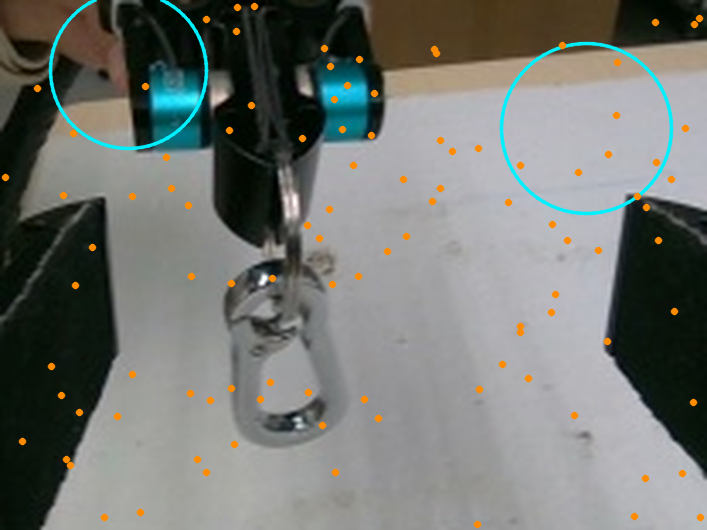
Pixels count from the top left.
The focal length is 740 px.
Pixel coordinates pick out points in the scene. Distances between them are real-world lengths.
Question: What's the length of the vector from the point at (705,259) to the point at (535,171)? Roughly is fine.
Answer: 39 cm

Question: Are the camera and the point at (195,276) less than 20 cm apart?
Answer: no

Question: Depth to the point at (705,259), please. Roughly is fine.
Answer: 9 cm

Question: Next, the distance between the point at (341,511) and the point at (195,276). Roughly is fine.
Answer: 16 cm

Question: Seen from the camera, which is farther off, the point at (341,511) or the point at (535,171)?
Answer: the point at (535,171)

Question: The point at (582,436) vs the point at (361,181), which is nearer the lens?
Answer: the point at (582,436)

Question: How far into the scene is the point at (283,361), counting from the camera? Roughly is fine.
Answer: 34 cm

